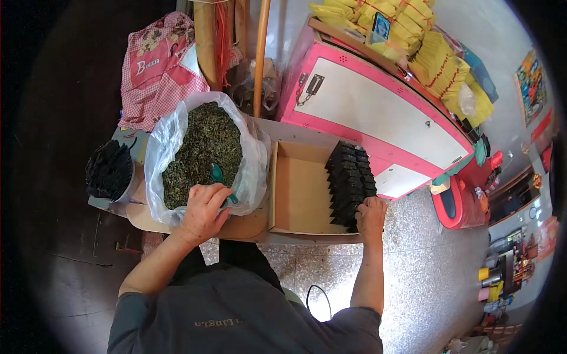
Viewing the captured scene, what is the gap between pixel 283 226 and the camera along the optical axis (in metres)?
0.528

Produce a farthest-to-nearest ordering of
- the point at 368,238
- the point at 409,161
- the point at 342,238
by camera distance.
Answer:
1. the point at 409,161
2. the point at 342,238
3. the point at 368,238

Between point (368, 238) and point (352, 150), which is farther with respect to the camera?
point (352, 150)

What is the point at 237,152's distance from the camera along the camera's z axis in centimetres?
48.4

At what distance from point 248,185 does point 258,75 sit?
1.672 ft

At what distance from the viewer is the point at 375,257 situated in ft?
1.226

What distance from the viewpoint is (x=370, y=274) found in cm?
35.8

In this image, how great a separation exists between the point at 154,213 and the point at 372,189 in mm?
614

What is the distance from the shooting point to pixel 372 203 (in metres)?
0.435

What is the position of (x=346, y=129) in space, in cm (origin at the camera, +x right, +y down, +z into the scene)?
(26.9, -21.1, 79.8)

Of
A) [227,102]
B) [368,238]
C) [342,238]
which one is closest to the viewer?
[368,238]

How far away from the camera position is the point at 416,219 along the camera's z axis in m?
1.457

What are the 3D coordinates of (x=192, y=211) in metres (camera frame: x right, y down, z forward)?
(-0.178, 0.069, 0.300)

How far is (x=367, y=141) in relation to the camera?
0.844 m

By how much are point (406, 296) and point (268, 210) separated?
160.1 cm

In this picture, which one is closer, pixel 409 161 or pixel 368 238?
pixel 368 238

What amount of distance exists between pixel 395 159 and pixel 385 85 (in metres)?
0.513

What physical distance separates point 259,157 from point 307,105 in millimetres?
294

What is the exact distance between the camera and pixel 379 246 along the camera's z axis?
1.263 feet

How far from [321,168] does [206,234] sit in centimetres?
45.3

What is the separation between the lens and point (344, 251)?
1.122m

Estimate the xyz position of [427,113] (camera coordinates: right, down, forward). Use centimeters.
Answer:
(59.4, -26.5, 57.2)
